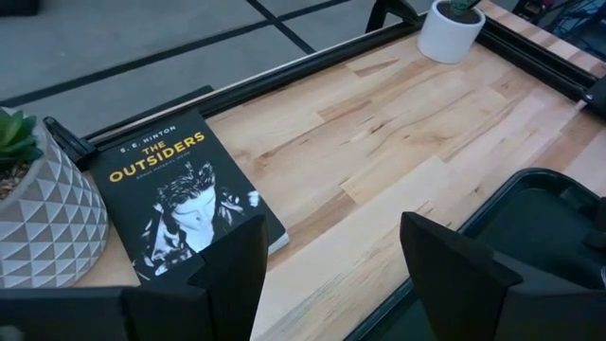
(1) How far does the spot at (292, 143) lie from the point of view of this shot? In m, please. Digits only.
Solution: 0.427
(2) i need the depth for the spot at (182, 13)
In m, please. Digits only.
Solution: 2.394
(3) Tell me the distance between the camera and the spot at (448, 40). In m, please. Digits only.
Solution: 0.559
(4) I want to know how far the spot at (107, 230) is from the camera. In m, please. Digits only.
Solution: 0.321
